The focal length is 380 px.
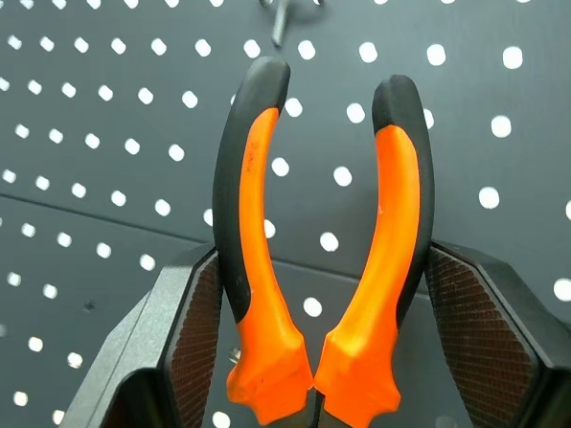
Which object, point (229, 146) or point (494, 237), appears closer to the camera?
point (229, 146)

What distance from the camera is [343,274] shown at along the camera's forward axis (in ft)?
0.433

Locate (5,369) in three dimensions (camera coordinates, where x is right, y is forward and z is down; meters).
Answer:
(-0.127, 0.168, 0.070)

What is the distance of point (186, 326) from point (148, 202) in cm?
10.5

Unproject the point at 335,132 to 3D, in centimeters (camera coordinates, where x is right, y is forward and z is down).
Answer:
(1.9, 14.0, -3.0)

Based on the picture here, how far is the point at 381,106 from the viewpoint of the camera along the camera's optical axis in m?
0.092

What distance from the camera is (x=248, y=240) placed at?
3.27 inches

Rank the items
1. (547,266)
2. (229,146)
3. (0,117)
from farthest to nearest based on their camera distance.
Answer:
(0,117)
(547,266)
(229,146)

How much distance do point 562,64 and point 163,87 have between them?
5.84 inches

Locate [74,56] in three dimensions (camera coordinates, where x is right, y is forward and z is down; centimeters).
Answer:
(-10.1, 17.9, -7.5)

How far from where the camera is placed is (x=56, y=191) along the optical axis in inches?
6.87

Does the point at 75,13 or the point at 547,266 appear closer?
the point at 547,266

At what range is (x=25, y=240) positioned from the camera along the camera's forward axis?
0.176 m

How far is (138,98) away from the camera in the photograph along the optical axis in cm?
16.7

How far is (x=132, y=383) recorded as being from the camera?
5.7cm

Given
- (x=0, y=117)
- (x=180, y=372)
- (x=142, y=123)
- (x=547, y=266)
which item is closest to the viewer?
(x=180, y=372)

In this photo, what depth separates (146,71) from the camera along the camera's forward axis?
167 millimetres

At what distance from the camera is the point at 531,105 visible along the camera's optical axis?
0.399 feet

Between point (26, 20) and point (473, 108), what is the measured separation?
214 millimetres

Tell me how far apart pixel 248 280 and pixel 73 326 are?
0.119 meters

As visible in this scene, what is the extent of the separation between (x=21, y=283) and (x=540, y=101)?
22.3 centimetres

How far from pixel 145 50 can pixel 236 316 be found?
137mm
